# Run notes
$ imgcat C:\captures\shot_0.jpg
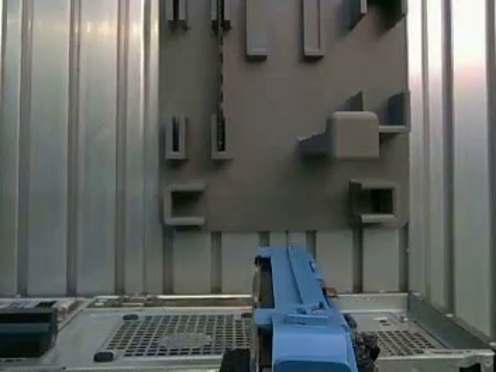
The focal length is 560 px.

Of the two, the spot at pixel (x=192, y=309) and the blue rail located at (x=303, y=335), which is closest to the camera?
the blue rail located at (x=303, y=335)
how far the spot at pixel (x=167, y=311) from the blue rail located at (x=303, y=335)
0.288m
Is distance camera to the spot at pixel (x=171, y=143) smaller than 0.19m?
nope
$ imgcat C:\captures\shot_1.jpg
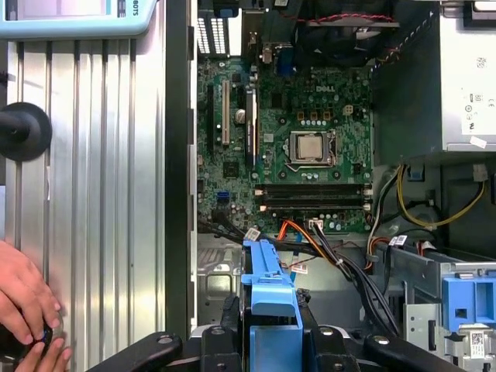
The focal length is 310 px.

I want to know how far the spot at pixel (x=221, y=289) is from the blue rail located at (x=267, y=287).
0.321m
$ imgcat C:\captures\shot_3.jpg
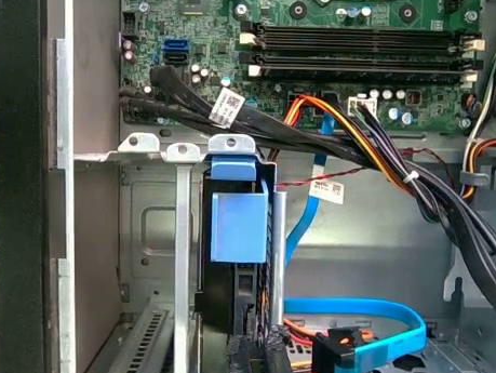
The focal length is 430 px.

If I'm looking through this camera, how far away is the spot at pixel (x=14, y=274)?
0.142m
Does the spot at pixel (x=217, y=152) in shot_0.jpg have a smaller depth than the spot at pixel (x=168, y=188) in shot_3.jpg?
nope
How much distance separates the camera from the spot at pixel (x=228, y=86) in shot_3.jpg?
0.291m
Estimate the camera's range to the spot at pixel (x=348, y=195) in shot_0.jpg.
0.466m
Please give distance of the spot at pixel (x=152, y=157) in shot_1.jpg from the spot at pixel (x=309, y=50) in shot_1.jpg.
0.251m
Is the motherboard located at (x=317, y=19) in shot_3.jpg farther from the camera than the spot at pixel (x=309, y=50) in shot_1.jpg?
nope
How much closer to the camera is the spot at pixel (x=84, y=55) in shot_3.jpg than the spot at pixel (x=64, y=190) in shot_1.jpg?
0.211m
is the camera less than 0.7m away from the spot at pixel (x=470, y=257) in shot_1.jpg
yep
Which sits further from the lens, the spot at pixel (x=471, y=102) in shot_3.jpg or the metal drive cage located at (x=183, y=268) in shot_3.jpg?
the spot at pixel (x=471, y=102) in shot_3.jpg
